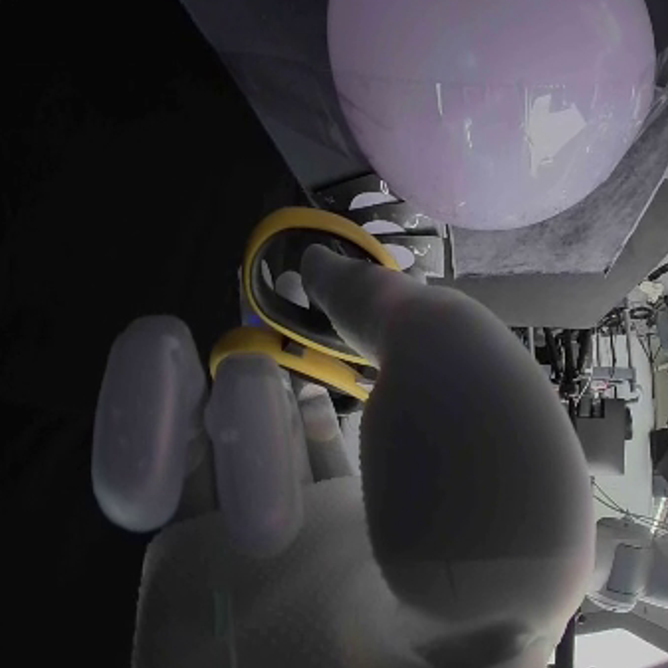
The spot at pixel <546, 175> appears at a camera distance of 8.2 cm.
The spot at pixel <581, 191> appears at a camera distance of 8.6 cm.
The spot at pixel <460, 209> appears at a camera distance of 11.3 cm.
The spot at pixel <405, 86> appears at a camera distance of 8.2 cm.
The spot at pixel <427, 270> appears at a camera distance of 45.4 cm.
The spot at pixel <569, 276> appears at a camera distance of 35.2 cm.
